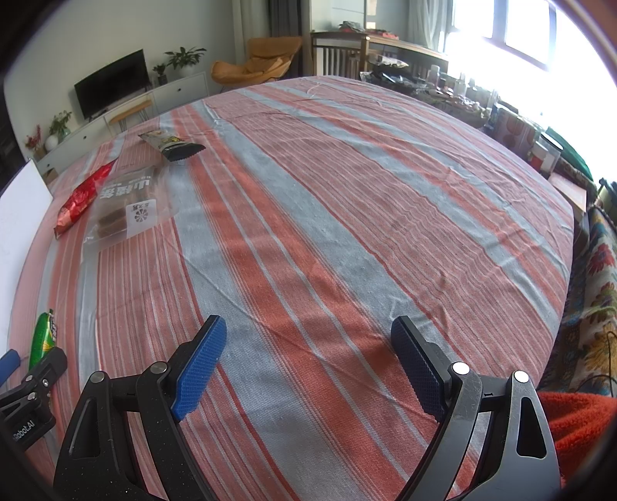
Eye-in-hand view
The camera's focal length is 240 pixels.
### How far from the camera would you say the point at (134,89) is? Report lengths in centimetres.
158.7 centimetres

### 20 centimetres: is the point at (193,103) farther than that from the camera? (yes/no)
yes

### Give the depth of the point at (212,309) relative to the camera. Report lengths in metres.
0.125 metres

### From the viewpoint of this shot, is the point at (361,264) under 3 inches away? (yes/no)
no

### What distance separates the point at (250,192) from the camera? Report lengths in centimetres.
18.8 centimetres

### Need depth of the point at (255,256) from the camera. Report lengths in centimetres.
14.7 centimetres

